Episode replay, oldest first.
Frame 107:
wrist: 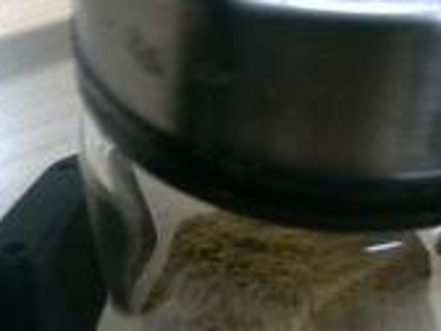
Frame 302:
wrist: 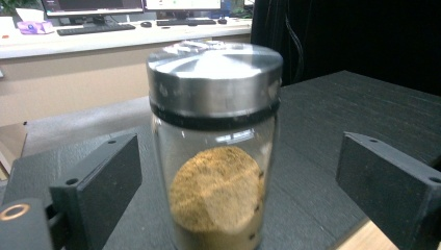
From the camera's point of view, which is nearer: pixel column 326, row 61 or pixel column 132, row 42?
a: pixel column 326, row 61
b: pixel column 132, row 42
a: pixel column 326, row 61
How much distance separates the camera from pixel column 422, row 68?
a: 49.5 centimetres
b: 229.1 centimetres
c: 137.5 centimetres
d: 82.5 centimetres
d: 82.5 centimetres
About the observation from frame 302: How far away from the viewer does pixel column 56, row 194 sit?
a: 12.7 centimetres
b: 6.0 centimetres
b: 6.0 centimetres
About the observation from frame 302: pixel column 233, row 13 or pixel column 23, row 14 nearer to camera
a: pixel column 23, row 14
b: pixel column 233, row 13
a: pixel column 23, row 14
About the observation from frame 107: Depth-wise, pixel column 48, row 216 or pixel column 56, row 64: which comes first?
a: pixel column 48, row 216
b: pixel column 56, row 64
a: pixel column 48, row 216
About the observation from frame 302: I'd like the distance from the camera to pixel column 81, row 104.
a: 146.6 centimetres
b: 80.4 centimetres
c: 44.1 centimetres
a: 146.6 centimetres
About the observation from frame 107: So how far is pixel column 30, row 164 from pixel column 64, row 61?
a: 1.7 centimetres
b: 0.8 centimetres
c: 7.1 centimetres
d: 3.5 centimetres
c: 7.1 centimetres
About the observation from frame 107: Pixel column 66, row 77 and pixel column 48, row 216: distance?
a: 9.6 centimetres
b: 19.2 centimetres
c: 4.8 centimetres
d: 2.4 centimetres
b: 19.2 centimetres
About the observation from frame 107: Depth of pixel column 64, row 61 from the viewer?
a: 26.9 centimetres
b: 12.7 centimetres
a: 26.9 centimetres
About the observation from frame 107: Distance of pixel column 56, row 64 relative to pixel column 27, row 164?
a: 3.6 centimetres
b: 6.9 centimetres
b: 6.9 centimetres
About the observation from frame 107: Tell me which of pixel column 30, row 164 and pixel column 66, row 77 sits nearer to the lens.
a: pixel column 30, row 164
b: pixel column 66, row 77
a: pixel column 30, row 164
